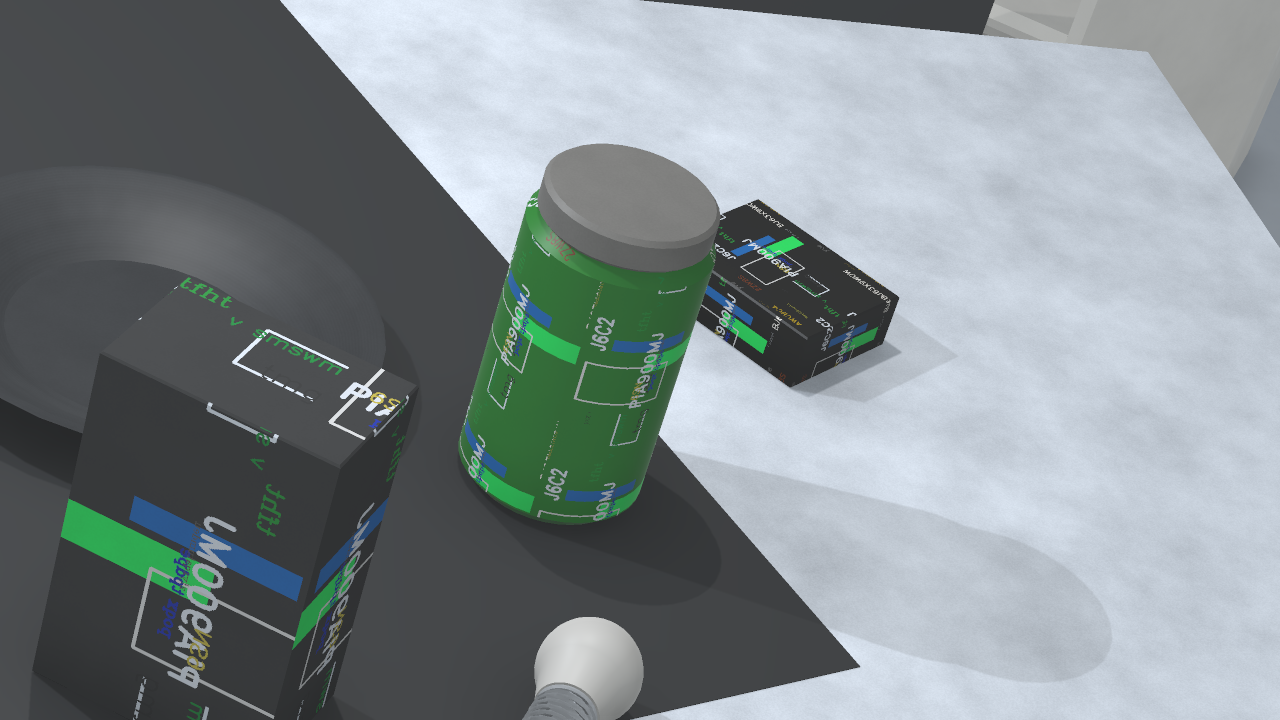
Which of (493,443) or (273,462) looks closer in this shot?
(273,462)

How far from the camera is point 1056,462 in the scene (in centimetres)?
157.8

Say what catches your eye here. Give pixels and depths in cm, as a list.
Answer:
- jar (590, 333): 138.1 cm

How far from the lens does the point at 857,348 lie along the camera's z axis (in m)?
1.601

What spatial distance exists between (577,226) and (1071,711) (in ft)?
0.948

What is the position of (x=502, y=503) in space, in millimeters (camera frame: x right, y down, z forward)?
(-57, 59, 1436)

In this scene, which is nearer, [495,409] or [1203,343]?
[495,409]

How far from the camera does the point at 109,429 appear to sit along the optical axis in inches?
47.94

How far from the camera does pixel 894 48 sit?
1.864 metres

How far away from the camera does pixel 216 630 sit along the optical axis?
1.240 m

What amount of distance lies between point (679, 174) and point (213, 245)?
23.3 cm

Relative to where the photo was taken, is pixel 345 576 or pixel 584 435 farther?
pixel 584 435

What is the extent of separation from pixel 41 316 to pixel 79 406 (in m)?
0.063

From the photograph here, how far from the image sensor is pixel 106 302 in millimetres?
1479

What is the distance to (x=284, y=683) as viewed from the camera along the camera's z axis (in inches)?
48.87

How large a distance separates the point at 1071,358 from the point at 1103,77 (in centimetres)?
29.4

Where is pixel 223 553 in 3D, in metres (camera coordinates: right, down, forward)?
(-0.146, 0.068, 1.223)

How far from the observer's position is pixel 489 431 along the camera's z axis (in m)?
1.427
